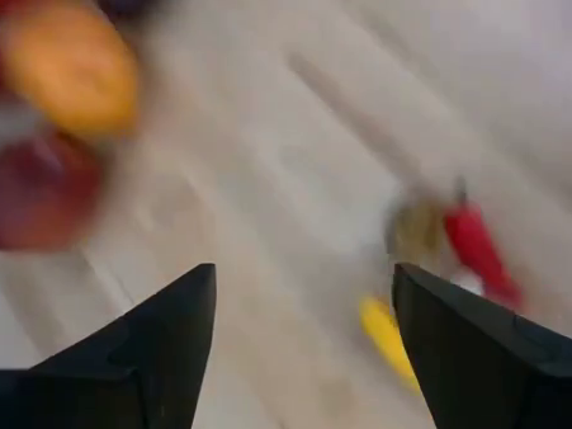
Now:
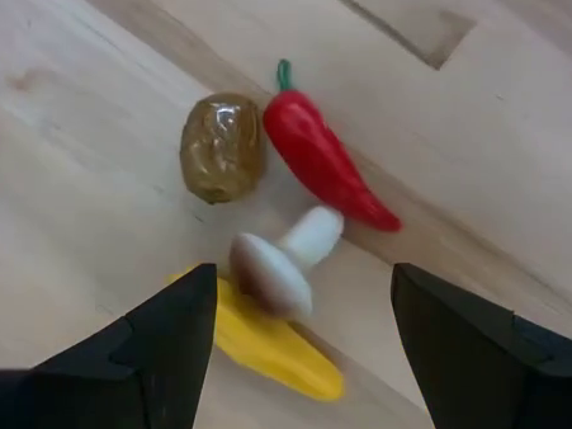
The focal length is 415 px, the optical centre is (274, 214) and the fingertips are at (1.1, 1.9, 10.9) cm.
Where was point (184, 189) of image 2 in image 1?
[380, 252]
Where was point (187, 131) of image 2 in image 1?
[393, 224]
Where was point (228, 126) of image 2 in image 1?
[421, 223]
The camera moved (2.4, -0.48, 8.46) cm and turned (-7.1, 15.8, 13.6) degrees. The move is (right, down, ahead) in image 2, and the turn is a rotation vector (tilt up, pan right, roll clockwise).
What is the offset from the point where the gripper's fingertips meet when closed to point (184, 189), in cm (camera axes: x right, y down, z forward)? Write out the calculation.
Match in image 1: (380, 252)
Lens distortion: small
Without the rotation = (380, 252) rotated by (7.1, -15.8, -13.6) degrees = (264, 188)
Parallax in x = 264 - 184 = 80 px
Pixels from centre = 264 - 274 = -10 px
Depth = (focal length · move right - pixels from centre · move ahead) / parallax = (415 · 2.4 - (-10) · 8.46) / 80 = (996 - (-84.6)) / 80 = 1080.6 / 80 = 13.5 cm
Right of the camera = (x - centre x) · depth / focal length = (184 - 274) · 13.5 / 415 = -2.9 cm
Down from the camera = (y - centre y) · depth / focal length = (189 - 214) · 13.5 / 415 = -0.8 cm
From the fingertips = (right, down, depth) - fingertips = (-2.9, -0.8, 13.5) - (1.1, 1.9, 10.9) = (-4.0, -2.7, 2.6) cm
Between the fingers? no
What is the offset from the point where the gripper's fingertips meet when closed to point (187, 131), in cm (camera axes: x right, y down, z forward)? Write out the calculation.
Match in image 1: (393, 224)
Lens distortion: small
Without the rotation = (393, 224) rotated by (7.1, -15.8, -13.6) degrees = (270, 159)
Parallax in x = 270 - 187 = 83 px
Pixels from centre = 270 - 274 = -4 px
Depth = (focal length · move right - pixels from centre · move ahead) / parallax = (415 · 2.4 - (-4) · 8.46) / 83 = (996 - (-33.84)) / 83 = 1029.84 / 83 = 12.4 cm
Right of the camera = (x - centre x) · depth / focal length = (187 - 274) · 12.4 / 415 = -2.6 cm
Down from the camera = (y - centre y) · depth / focal length = (131 - 214) · 12.4 / 415 = -2.5 cm
From the fingertips = (right, down, depth) - fingertips = (-2.6, -2.5, 12.4) - (1.1, 1.9, 10.9) = (-3.7, -4.4, 1.5) cm
Between the fingers? no
